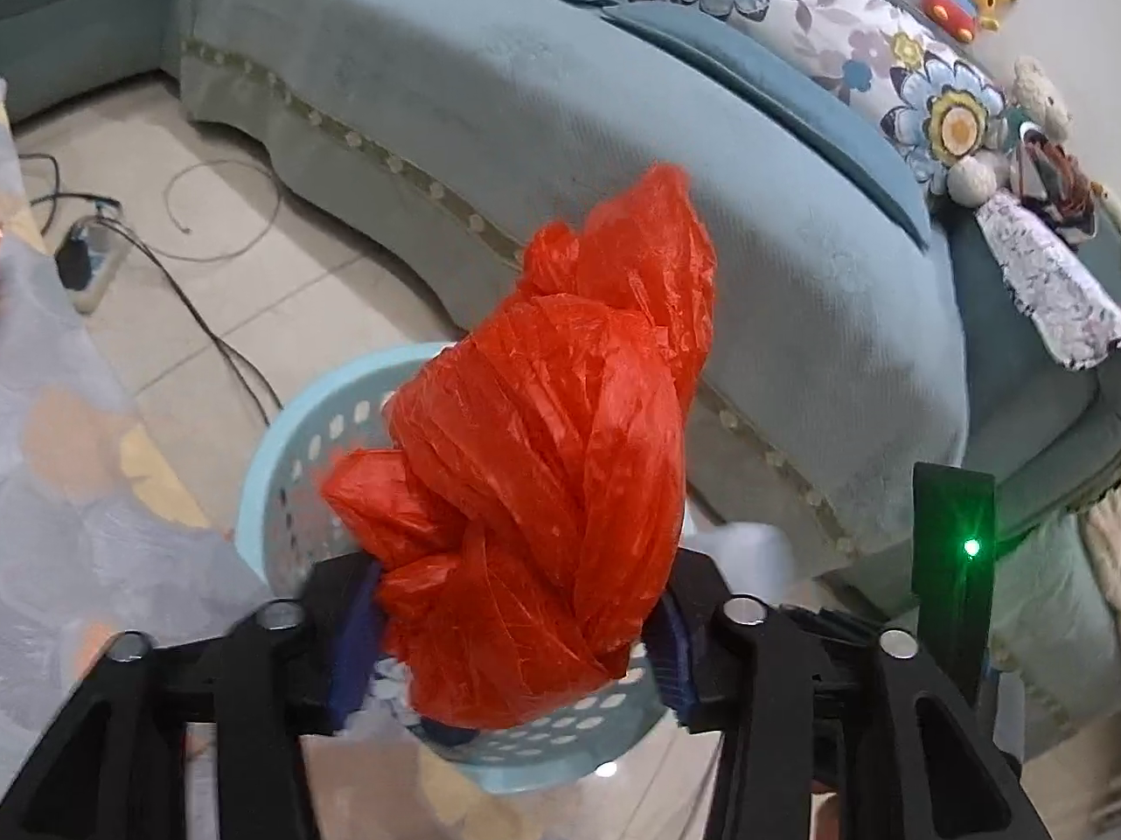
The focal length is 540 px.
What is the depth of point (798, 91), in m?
0.70
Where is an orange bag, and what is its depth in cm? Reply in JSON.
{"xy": [518, 518], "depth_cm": 8.1}
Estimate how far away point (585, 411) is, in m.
0.08
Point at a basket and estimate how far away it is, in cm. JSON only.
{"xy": [286, 531], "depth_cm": 27.3}
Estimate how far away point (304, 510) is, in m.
0.31
